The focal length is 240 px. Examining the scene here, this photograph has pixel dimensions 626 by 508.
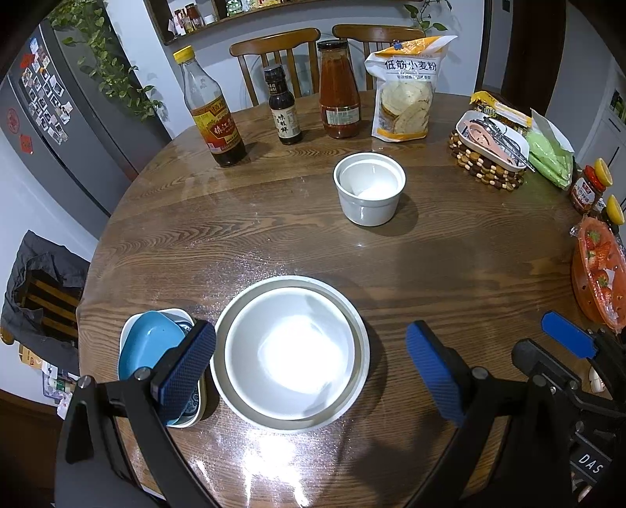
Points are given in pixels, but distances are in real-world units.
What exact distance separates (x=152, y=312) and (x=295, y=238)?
0.215 m

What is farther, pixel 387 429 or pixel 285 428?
pixel 387 429

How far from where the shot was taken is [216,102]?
30.6 cm

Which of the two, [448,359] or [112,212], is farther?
[112,212]

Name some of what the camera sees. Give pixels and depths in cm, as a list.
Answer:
- beaded trivet (481, 167): 31.1 cm
- large white bowl (292, 350): 24.2 cm
- flour bag (407, 90): 29.8 cm
- small white cup-shaped bowl (369, 188): 31.5 cm
- blue dish (151, 346): 25.0 cm
- round wooden table (274, 219): 33.4 cm

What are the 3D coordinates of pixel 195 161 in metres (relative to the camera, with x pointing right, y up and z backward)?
(-0.264, 0.209, -0.457)

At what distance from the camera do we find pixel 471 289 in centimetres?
24.2

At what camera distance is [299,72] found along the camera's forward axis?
1019mm

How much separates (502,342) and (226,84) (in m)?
1.618

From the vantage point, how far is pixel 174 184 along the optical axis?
429 millimetres

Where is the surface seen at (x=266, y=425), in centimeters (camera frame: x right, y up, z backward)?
(-3.9, -14.0, -15.8)

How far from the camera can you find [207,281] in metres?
0.300

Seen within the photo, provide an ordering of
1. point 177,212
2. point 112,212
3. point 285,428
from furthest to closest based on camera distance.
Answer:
point 112,212 > point 177,212 > point 285,428

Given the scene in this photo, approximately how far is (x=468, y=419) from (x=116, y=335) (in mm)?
443

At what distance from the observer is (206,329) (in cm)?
10.0

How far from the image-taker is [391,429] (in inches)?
7.27

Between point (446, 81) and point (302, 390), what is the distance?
5.585 feet

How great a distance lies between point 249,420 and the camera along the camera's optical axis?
161 millimetres
